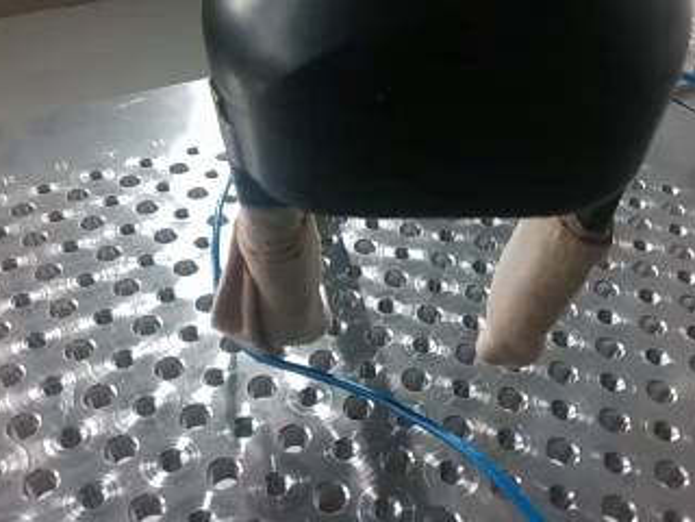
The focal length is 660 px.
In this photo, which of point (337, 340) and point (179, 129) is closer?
point (337, 340)

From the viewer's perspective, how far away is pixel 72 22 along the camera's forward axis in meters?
0.391

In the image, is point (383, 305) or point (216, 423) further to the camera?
point (383, 305)

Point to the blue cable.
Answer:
(394,405)

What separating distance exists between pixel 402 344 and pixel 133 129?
0.556 feet

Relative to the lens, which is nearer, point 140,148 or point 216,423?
point 216,423

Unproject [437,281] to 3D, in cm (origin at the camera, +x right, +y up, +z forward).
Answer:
(3.1, -0.7, 22.7)

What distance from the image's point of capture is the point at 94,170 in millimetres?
274

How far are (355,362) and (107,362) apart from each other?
2.87 inches

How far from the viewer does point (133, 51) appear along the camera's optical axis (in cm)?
36.5

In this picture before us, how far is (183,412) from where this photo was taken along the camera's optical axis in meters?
0.184

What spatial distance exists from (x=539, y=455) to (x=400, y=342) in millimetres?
54

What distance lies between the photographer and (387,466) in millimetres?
171

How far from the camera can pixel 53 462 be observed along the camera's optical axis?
172mm

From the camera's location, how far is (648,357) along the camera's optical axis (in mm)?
202

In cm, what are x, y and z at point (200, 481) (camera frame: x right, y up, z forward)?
(-3.7, -5.6, 16.8)

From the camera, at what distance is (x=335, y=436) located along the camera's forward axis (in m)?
0.179

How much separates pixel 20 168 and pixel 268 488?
181 mm
